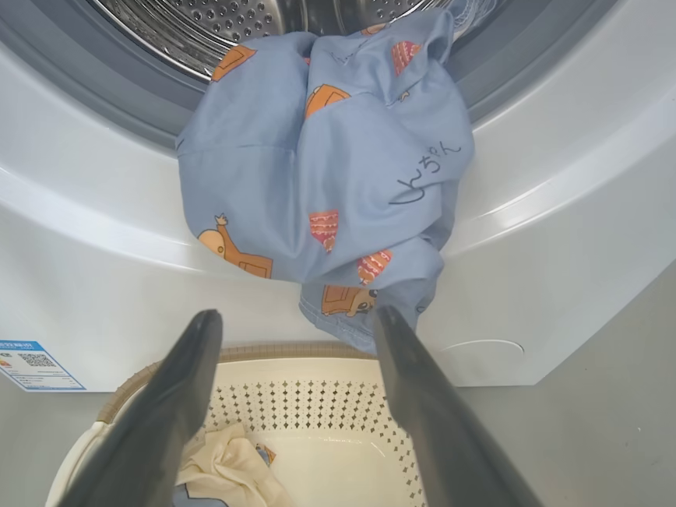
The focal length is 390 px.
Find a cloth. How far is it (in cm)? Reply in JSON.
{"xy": [327, 144], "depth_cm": 17.9}
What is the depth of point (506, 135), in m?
0.220
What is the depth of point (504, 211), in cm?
24.8
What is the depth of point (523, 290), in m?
0.302
